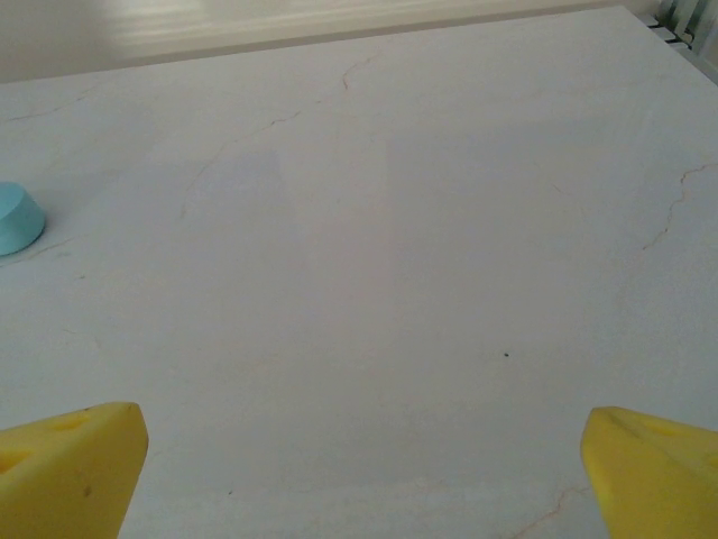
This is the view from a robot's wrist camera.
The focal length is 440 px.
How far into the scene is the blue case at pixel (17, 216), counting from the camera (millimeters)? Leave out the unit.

235

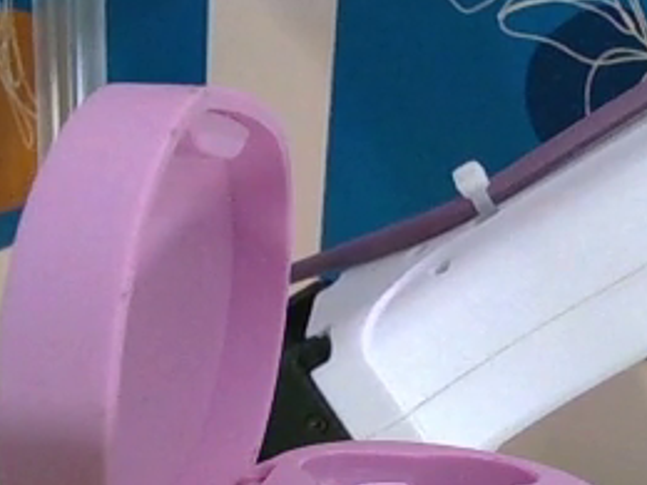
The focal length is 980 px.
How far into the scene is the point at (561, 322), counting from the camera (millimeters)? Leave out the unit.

248

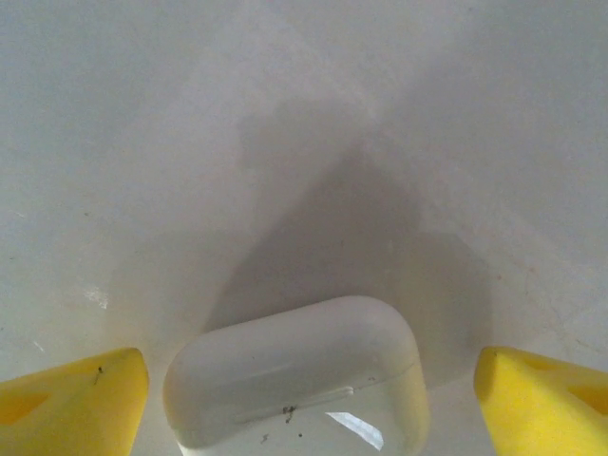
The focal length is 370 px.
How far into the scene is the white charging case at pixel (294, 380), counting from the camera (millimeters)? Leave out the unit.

79

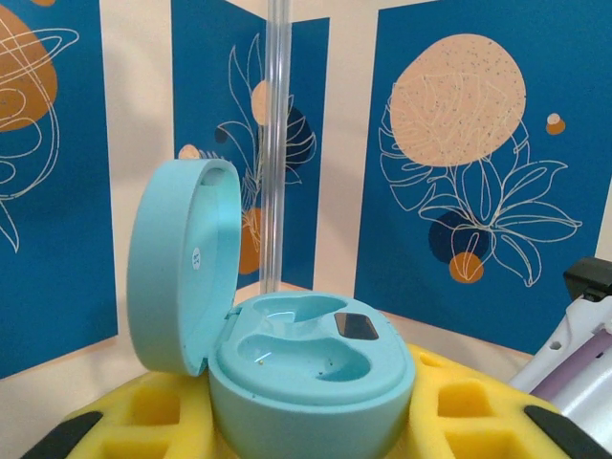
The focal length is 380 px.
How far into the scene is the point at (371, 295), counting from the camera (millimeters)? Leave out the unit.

832

